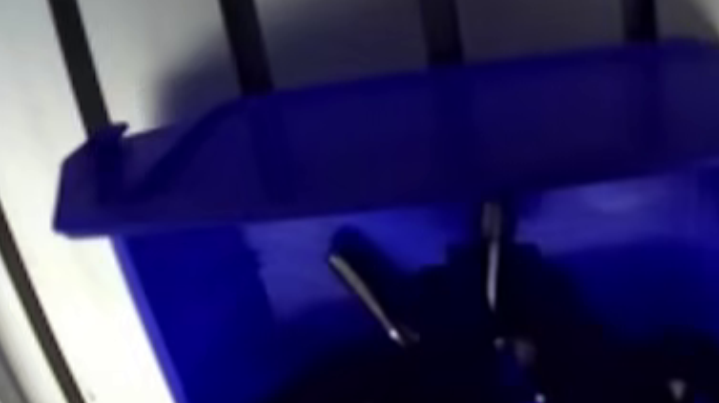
Does the point at (225, 325) lie farther from the camera than the point at (449, 169)? Format: JSON Answer: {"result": true}
Where in the image can you see the bin? Format: JSON Answer: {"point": [700, 199]}
Locate a slim grey bolt with one point. Format: JSON Answer: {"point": [369, 295]}
What's the distance from my viewpoint to the point at (637, 96) (mm)? Format: JSON Answer: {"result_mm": 135}
